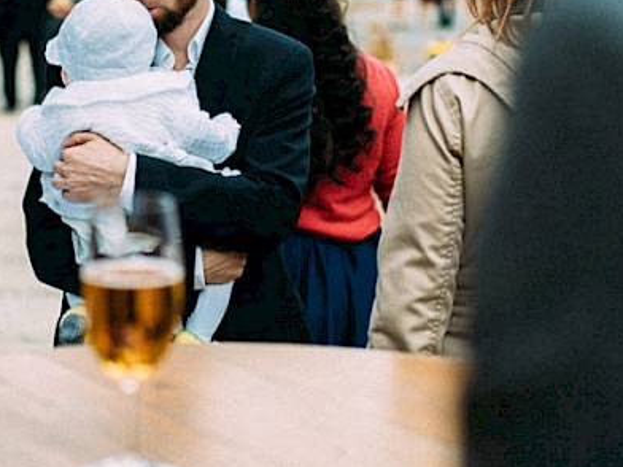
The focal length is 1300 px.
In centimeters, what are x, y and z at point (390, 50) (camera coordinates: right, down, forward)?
(66, -154, 1089)

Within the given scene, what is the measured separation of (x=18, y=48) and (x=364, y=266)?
9952mm

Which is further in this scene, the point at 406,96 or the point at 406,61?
the point at 406,61

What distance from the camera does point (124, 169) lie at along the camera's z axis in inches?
104

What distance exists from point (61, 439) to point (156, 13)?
1.53 meters

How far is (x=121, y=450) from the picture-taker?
1.52 metres

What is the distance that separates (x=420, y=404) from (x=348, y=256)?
6.48 ft

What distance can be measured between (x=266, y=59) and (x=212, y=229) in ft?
1.49

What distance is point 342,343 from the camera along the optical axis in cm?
365

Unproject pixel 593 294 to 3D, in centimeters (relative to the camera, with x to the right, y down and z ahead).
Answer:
(12, 2, 55)

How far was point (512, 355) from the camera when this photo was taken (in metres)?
0.58

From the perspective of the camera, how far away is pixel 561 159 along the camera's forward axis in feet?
1.80

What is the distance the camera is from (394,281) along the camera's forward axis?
259 centimetres

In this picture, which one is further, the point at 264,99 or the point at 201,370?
the point at 264,99

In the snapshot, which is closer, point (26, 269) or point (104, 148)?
point (104, 148)

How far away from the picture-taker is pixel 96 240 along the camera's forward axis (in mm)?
1504

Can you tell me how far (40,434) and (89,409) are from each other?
0.11m

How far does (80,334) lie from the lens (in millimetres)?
2458

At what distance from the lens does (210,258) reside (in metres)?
2.73

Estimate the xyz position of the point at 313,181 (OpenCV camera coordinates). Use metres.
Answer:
(0.01, -0.14, 3.62)

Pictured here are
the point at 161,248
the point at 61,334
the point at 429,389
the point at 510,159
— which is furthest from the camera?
the point at 61,334

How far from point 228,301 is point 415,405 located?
114 cm

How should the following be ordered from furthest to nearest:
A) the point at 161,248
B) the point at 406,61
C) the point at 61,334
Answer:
the point at 406,61 → the point at 61,334 → the point at 161,248
